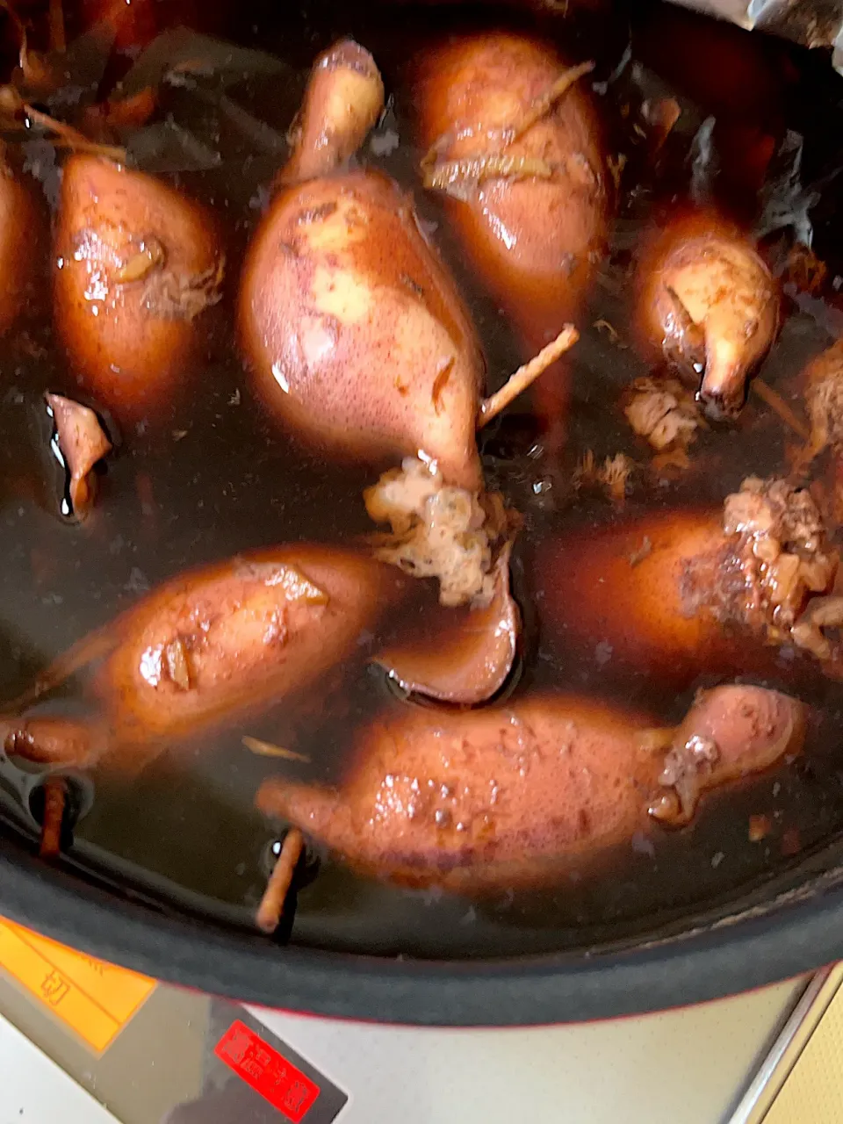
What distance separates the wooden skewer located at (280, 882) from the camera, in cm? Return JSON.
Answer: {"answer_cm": 32.4}
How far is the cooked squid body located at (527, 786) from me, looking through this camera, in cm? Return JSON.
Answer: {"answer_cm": 34.2}
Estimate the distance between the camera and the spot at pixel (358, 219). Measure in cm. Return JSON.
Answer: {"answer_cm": 35.8}
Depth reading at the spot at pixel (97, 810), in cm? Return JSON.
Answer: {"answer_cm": 33.4}
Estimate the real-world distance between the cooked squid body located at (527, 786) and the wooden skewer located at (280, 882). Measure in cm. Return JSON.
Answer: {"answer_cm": 6.3}
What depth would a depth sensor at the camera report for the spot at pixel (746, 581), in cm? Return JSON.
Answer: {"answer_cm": 35.1}
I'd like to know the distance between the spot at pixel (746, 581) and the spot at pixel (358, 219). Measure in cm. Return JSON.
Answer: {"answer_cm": 13.1}
